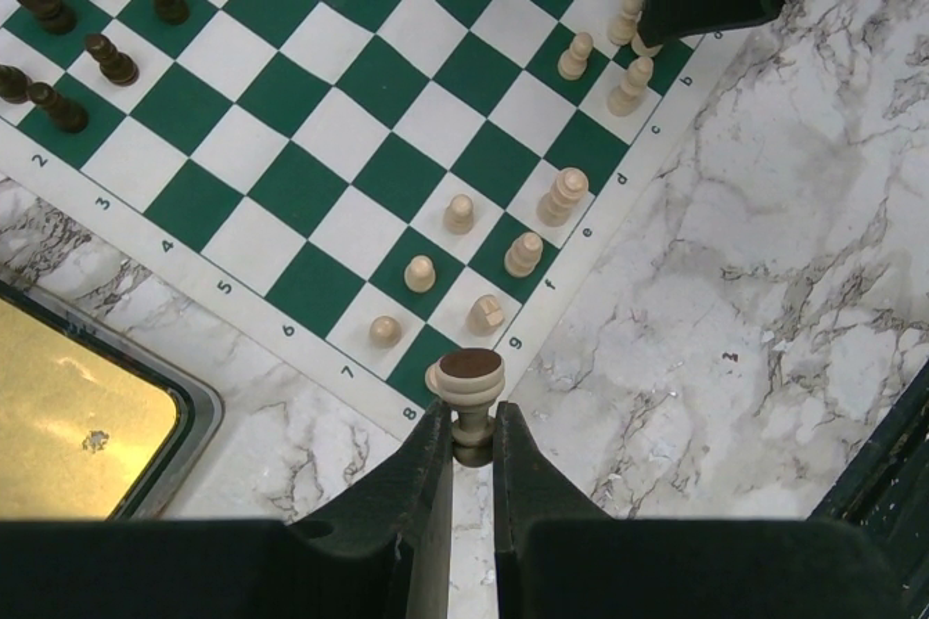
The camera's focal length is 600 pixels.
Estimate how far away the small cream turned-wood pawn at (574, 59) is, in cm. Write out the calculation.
True size ≈ 2.5 cm
Endpoints: (565, 78), (587, 34)
Apparent size = √((587 - 565)² + (78 - 34)²) = 49 px
Distance from the camera = focal length × true size / apparent size = 600 × 2.5 / 49 = 30.6 cm
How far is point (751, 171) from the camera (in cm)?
34.9
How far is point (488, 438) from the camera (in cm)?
13.8
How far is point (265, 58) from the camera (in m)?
0.31
